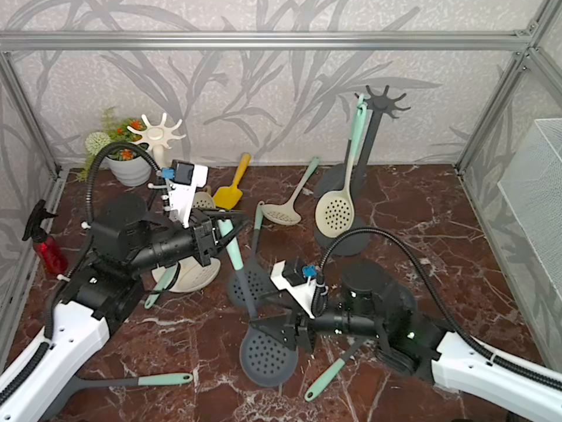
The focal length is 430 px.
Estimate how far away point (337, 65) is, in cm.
103.7
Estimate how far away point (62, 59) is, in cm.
101.2
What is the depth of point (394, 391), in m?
0.84
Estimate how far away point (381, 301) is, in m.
0.56
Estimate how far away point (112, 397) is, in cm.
83.7
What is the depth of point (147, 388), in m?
0.85
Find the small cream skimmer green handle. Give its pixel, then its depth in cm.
(286, 213), 110.9 cm
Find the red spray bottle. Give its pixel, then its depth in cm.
(45, 244), 94.6 cm
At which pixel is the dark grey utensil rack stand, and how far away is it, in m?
(353, 240), 0.628 m
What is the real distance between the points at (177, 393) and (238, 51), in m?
0.75
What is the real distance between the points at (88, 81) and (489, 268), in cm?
106.4
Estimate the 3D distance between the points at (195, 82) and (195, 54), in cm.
8.0
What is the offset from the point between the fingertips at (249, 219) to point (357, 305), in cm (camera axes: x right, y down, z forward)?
14.6, 11.5, -7.6
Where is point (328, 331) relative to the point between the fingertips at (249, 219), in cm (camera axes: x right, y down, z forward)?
11.7, 16.7, -2.2
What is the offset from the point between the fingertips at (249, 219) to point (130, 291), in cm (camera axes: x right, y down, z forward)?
-15.4, 8.9, -11.4
